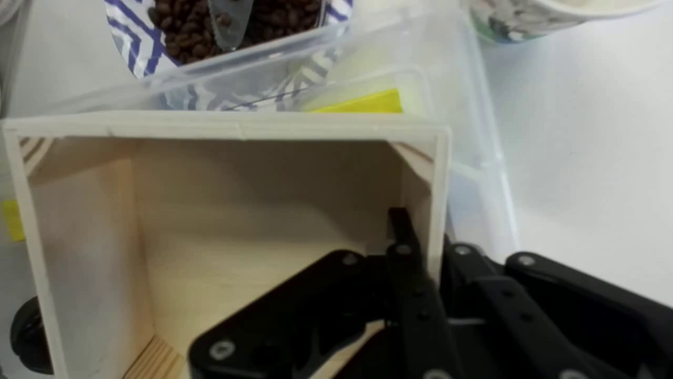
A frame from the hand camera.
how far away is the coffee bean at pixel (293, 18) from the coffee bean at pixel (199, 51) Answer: 6.5 centimeters
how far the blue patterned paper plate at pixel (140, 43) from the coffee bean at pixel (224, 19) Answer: 6.1 centimeters
